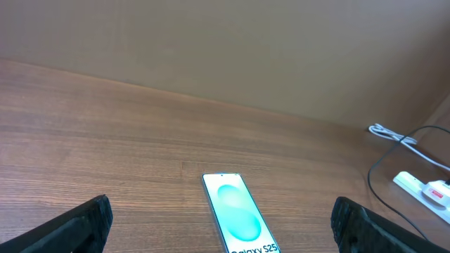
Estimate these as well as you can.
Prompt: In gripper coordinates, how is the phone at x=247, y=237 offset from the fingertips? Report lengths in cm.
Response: Right: 2.9 centimeters; down: 17.8 centimeters; forward: 12.4 centimeters.

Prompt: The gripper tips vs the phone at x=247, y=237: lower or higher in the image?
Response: Higher.

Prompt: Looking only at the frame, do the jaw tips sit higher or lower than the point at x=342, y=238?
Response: Higher.

